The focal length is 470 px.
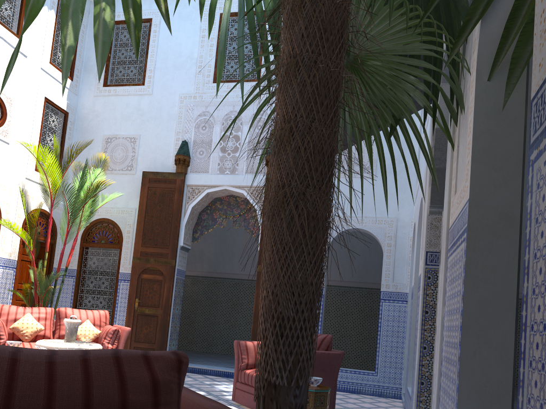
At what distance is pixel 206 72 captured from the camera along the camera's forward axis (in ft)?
21.5

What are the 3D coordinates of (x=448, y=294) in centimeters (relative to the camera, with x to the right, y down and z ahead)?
(67, 34, 177)

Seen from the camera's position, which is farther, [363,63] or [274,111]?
[363,63]

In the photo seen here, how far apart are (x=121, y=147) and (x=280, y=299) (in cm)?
607

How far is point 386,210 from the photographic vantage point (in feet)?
18.2

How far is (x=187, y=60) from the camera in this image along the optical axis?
6675 mm

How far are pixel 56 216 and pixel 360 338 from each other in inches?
192

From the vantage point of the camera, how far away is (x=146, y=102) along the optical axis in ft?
21.9

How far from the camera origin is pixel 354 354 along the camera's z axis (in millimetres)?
7339

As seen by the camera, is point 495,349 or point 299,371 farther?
point 495,349

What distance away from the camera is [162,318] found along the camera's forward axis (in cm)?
575

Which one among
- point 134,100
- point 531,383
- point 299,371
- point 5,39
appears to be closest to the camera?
point 531,383

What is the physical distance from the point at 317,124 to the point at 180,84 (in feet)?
19.4

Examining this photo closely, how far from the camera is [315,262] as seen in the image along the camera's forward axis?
1.00 m

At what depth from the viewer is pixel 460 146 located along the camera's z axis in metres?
1.88

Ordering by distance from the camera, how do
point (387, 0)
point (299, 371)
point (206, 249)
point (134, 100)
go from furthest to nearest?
point (206, 249)
point (134, 100)
point (387, 0)
point (299, 371)

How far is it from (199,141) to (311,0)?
5.33 m

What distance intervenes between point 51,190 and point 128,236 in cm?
114

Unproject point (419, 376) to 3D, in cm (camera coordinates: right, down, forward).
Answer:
(95, 110, 291)

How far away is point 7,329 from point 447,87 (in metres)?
4.31

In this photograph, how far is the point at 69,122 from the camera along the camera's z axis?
6729 mm

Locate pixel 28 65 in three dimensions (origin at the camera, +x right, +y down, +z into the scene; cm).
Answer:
(-296, -166, 604)

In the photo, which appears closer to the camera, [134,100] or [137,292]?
[137,292]
